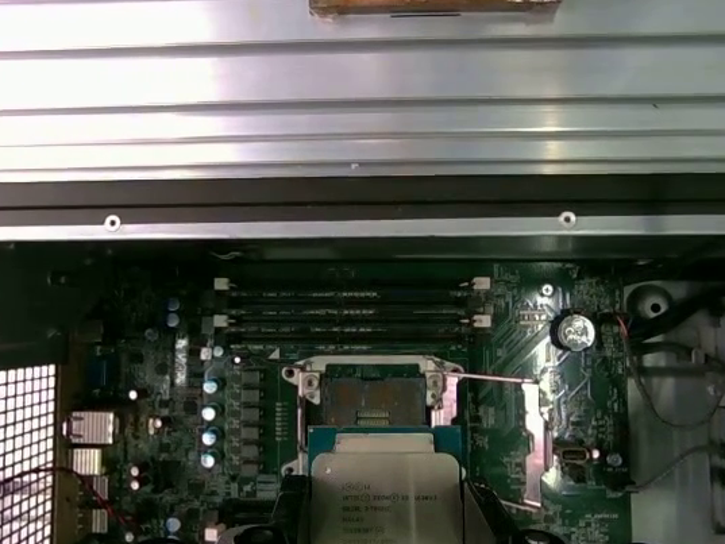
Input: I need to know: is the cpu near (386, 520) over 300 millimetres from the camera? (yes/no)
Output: No.
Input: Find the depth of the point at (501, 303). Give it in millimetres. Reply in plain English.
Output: The point at (501, 303) sits 308 millimetres from the camera.
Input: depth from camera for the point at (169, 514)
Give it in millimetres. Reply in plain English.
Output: The distance between the lens and the point at (169, 514) is 296 millimetres.
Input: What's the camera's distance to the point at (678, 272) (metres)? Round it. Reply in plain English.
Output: Measured from the camera, the point at (678, 272) is 0.32 metres away.
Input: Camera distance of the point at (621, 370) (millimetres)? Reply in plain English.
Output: The point at (621, 370) sits 303 millimetres from the camera.
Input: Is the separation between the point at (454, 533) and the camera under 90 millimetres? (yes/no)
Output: No.
